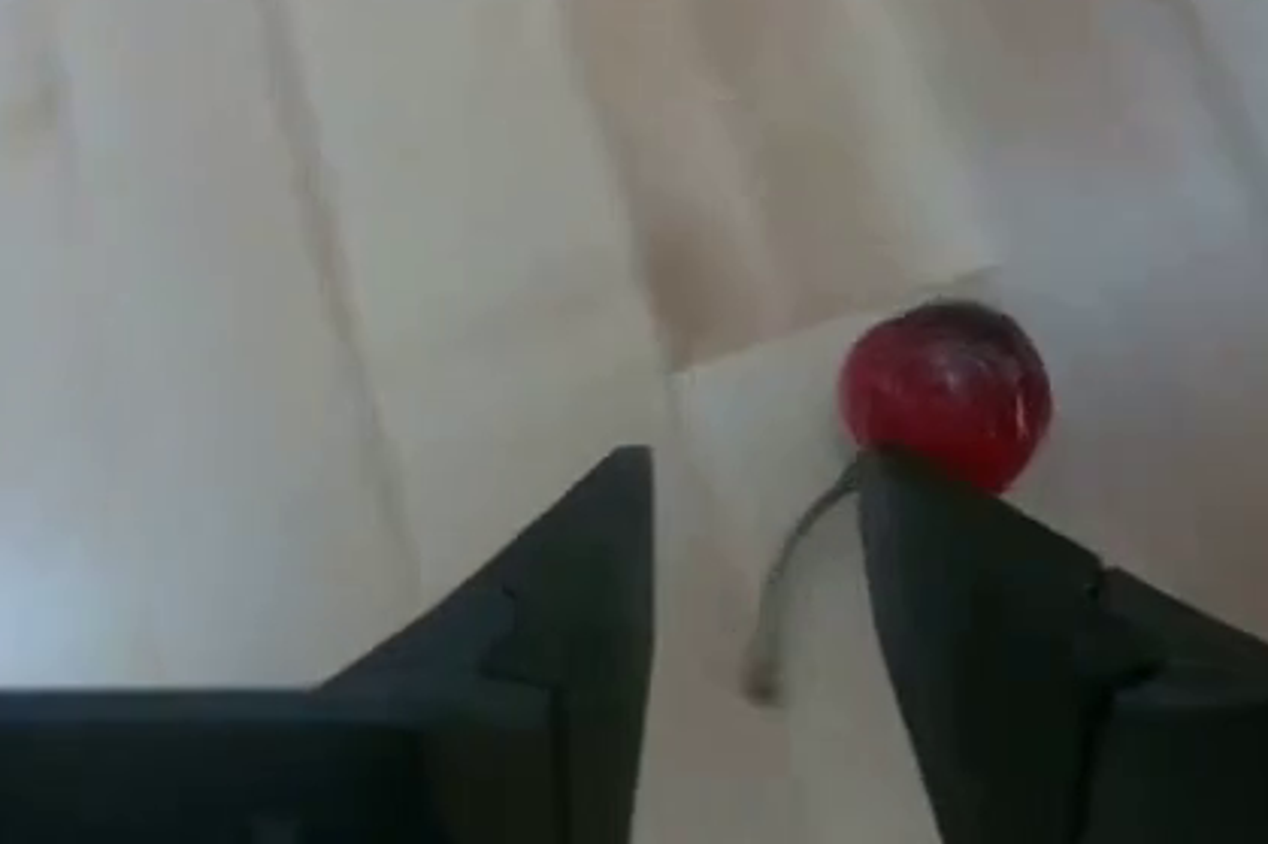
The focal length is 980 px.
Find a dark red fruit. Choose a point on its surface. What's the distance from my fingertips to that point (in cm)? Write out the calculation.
Where the fingertips would meet: pixel (761, 477), depth ~ 10.9 cm
Dark red fruit: pixel (942, 379), depth ~ 10.2 cm
Ahead = object depth - fingertip depth = 10.2 - 10.9 = -0.7 cm
Right of the fingertips ~ 1.8 cm
Down from the fingertips ~ -1.1 cm
Straight-line distance = sqrt(ahead**2 + right**2 + down**2) = sqrt((-0.7)**2 + 1.8**2 + (-1.1)**2) = 2.2 cm
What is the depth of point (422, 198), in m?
0.145
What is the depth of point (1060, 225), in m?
0.125
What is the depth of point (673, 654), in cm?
12.7
